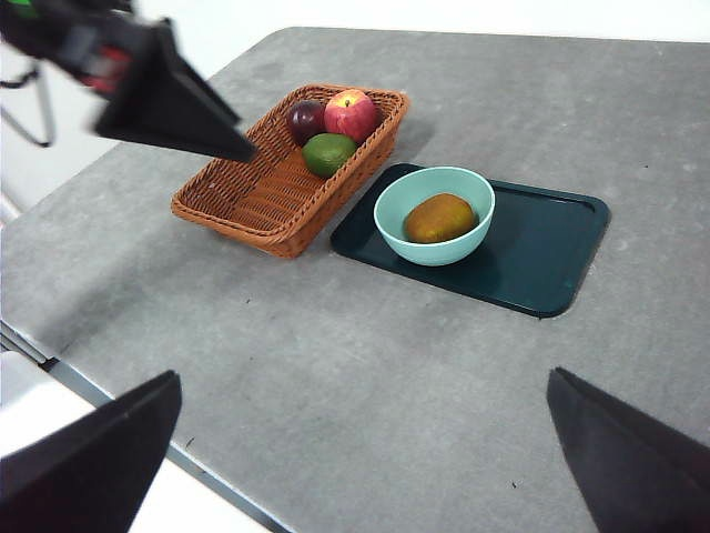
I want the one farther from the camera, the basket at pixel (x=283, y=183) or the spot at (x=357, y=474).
the basket at pixel (x=283, y=183)
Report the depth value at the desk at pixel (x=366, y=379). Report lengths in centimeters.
44.6cm
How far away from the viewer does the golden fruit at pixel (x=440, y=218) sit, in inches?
19.6in
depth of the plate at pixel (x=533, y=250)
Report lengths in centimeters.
50.0cm
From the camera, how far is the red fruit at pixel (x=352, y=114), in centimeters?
62.3cm
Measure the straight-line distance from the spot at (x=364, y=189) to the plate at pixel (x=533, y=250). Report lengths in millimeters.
228mm
